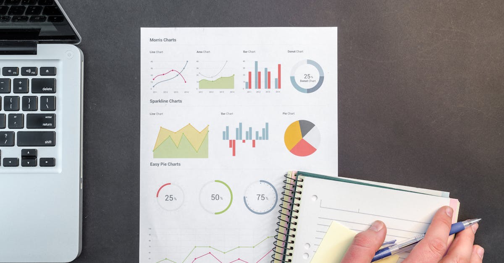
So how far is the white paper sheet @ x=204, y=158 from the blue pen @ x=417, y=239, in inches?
about 9 inches
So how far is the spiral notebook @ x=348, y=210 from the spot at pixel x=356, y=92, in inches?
about 5 inches
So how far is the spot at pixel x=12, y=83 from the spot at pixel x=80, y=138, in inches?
about 3 inches
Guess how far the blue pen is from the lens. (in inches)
about 15 inches
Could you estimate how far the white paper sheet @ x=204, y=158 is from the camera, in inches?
about 16 inches
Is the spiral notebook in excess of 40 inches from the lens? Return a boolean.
false
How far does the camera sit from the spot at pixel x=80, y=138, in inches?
about 16 inches
